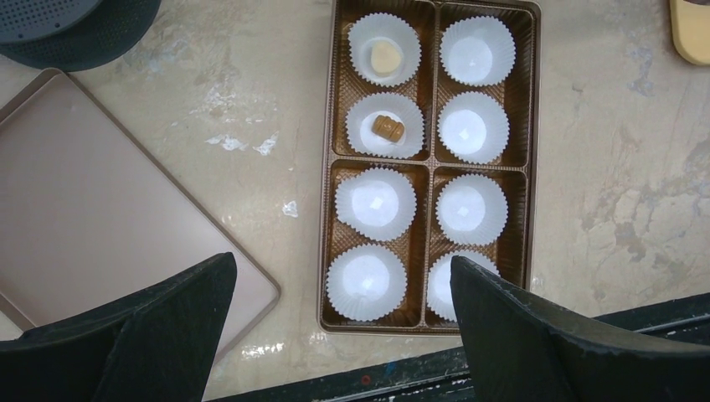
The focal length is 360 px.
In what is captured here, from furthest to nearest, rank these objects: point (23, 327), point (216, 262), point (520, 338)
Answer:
point (23, 327), point (216, 262), point (520, 338)

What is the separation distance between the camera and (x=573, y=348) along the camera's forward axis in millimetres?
64

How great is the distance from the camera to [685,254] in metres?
0.41

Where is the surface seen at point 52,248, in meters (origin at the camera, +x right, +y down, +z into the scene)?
(-0.310, 0.046, 0.360)

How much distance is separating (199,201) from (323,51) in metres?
0.20

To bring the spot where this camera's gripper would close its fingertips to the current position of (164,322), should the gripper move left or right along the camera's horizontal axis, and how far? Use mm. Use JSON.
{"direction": "left", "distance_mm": 43}

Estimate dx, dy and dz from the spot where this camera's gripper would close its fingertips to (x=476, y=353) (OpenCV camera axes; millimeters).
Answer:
(45, 24, -34)

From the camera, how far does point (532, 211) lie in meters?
0.34

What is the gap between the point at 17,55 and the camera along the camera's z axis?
349 millimetres

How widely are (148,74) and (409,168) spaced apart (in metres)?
0.28

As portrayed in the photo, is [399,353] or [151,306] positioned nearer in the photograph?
[151,306]

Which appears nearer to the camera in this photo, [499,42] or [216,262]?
[216,262]

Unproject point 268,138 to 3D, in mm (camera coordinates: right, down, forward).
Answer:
(-95, -67, 377)

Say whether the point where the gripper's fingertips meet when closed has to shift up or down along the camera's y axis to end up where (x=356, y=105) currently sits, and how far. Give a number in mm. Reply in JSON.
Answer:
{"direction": "up", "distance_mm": 119}

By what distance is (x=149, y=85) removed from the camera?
36.8 centimetres

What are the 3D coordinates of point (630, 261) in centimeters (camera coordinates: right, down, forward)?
(30.8, 6.7, 40.6)

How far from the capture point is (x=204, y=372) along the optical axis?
0.12m

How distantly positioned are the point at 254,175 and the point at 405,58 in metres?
0.20

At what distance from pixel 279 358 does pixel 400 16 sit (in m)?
0.37

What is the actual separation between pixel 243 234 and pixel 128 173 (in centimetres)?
13.1

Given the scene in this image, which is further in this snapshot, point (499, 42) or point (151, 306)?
point (499, 42)

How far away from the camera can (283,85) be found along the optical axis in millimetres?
378

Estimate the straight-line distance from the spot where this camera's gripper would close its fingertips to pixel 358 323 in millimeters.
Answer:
212

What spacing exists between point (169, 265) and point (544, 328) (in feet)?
1.24

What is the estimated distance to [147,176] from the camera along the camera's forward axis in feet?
1.20

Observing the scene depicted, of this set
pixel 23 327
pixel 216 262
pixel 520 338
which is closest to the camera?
pixel 520 338

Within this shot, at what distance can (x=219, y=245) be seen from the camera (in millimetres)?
371
